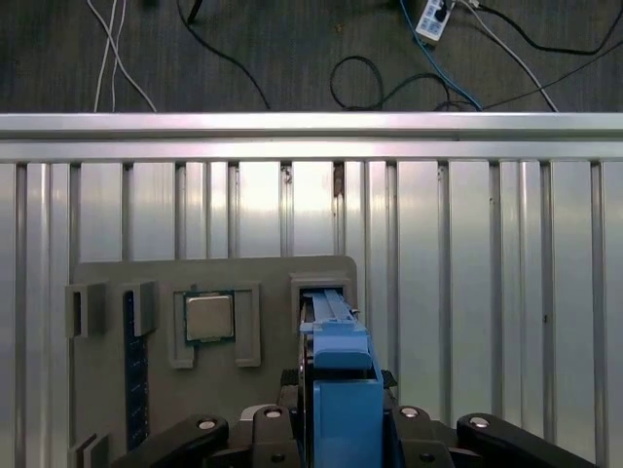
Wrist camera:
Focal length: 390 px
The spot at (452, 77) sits 115.7 cm from the camera.
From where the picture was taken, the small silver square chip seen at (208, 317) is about 27.3 cm away.
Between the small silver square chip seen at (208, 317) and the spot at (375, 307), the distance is 12.3 cm.
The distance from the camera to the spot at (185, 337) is 27.3 cm.
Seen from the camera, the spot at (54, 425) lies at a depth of 28.7 cm.
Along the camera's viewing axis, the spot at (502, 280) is 29.6 cm out.
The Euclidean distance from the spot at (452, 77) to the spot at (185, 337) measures 116.6 cm.
